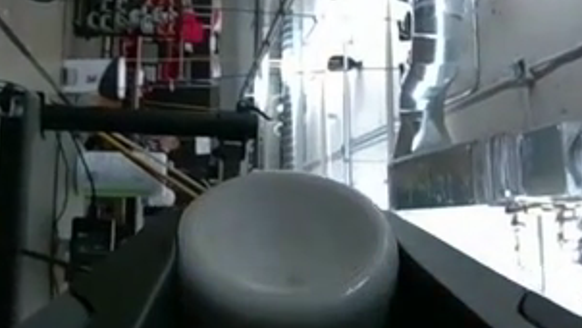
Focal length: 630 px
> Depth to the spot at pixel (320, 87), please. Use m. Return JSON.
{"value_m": 5.87}
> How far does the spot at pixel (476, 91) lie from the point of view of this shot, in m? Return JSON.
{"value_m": 4.13}
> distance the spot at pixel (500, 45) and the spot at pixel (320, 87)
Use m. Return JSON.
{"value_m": 2.20}
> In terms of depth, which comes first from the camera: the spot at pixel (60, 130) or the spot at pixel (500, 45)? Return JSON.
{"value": "spot at pixel (60, 130)"}
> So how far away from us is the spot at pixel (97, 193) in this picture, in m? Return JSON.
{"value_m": 1.41}
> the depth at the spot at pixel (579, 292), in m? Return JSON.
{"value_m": 2.97}
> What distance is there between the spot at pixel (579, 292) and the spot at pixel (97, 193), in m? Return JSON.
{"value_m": 2.38}
